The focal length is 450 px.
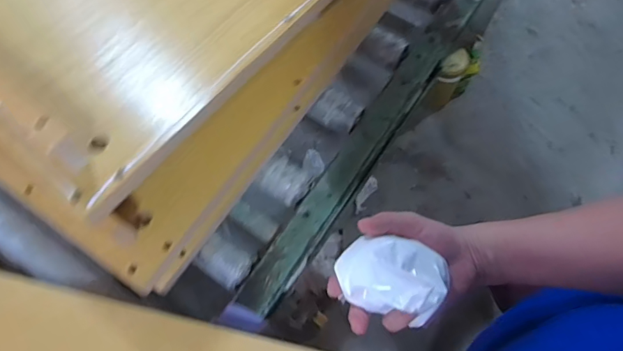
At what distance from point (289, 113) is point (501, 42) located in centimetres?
121.1

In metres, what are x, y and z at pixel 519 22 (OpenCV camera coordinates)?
(0.765, -0.563, 1.623)

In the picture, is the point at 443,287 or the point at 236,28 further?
the point at 236,28

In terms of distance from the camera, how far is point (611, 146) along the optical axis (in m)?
1.471

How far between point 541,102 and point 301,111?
1160 millimetres

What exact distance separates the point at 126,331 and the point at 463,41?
116.8 centimetres

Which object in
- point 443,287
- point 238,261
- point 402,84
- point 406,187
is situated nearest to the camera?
point 443,287

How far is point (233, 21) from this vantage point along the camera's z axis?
2.250ft

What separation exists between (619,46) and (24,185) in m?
1.840

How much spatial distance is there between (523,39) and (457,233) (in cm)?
145.0

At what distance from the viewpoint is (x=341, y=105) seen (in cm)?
73.2

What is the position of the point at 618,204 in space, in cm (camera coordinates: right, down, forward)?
(25.4, 2.3, 37.8)

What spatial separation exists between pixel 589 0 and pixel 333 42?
4.671 ft

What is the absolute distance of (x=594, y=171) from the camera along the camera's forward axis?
56.97 inches

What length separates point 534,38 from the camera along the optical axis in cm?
160.7

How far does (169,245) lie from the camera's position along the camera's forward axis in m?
0.537

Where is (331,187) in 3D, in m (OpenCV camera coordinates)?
(0.031, 0.016, 0.693)

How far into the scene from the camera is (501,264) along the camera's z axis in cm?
41.4

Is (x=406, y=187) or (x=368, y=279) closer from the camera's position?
(x=368, y=279)

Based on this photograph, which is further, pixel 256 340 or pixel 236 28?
pixel 236 28

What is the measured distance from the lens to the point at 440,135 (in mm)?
1493

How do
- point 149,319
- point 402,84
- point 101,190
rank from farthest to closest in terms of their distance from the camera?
point 402,84 → point 149,319 → point 101,190

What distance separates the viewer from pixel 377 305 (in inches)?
15.01
